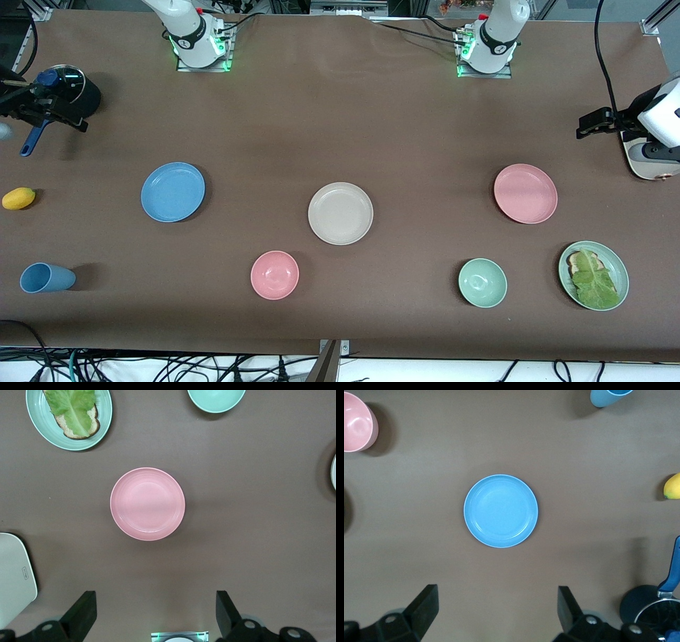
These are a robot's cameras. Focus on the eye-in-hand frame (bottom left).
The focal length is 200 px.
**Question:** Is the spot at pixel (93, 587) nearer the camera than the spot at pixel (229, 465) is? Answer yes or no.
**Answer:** No

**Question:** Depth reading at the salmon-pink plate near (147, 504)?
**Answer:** Roughly 0.557 m

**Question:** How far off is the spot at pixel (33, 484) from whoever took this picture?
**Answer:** Roughly 0.545 m

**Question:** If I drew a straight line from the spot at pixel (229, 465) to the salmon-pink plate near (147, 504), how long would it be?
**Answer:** Roughly 0.240 m

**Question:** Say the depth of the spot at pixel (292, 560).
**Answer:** Roughly 0.605 m

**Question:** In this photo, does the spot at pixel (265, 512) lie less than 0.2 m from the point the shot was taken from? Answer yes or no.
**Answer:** No

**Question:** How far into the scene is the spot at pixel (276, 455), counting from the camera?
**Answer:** Roughly 0.525 m

